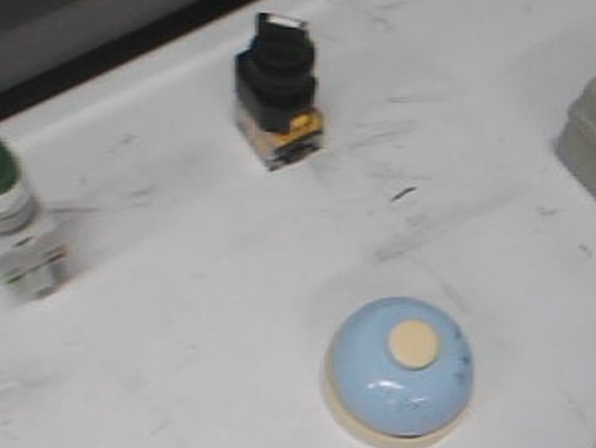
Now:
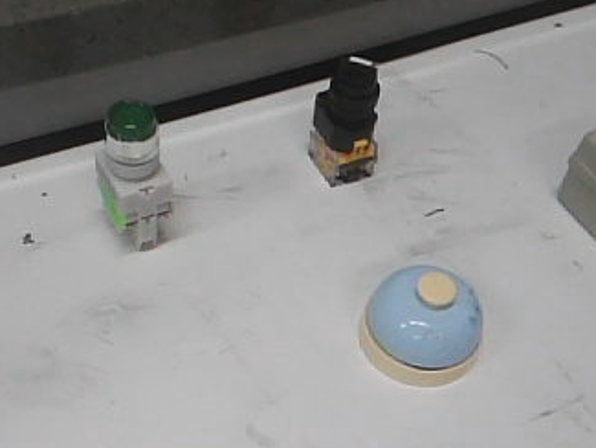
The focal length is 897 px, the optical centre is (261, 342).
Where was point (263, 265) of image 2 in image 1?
[193, 299]
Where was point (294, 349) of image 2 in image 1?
[241, 419]
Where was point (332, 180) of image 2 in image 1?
[271, 163]
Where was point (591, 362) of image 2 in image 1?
out of view
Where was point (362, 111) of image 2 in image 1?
[295, 85]
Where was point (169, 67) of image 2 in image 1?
[41, 33]
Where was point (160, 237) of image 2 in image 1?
[59, 278]
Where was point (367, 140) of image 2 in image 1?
[307, 115]
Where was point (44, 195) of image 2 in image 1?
out of view
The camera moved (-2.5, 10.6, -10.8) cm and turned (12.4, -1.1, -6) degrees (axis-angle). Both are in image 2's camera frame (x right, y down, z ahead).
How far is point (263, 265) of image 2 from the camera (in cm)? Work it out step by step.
In image 1: (193, 299)
Lens distortion: small
With the camera's turn undone = (193, 299) rotated by (-12.4, 1.1, 6) degrees = (204, 488)
Shift in y = 488 − 265 = 223 px
Pixels from centre = 488 − 342 = 146 px
Depth = (focal length × move down − pixels from centre × move ahead) / shift = (897 × 10.6 − 146 × (-10.8)) / 223 = (9508.2 − (-1576.8)) / 223 = 11085 / 223 = 49.7 cm
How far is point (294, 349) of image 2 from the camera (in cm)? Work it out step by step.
In image 1: (241, 419)
Lens distortion: small
With the camera's turn undone = (241, 419) rotated by (-12.4, 1.1, 6) degrees = (239, 619)
Shift in y = 619 − 349 = 270 px
Pixels from centre = 619 − 342 = 277 px
Depth = (focal length × move down − pixels from centre × move ahead) / shift = (897 × 10.6 − 277 × (-10.8)) / 270 = (9508.2 − (-2991.6)) / 270 = 12499.8 / 270 = 46.3 cm
